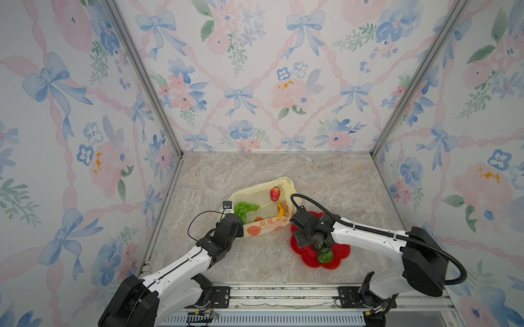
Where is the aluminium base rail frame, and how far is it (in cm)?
(244, 304), 74.3 cm
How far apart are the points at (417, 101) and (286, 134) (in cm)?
63.0
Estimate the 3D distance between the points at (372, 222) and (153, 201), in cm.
104.9
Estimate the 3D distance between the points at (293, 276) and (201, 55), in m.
0.980
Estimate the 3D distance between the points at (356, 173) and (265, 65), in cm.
73.3
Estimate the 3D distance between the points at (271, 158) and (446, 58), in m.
0.860
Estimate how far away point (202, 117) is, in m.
1.079
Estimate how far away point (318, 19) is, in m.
0.765
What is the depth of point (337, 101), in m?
1.014
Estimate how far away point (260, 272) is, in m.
0.813
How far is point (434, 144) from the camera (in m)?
0.827
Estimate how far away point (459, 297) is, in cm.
72.0
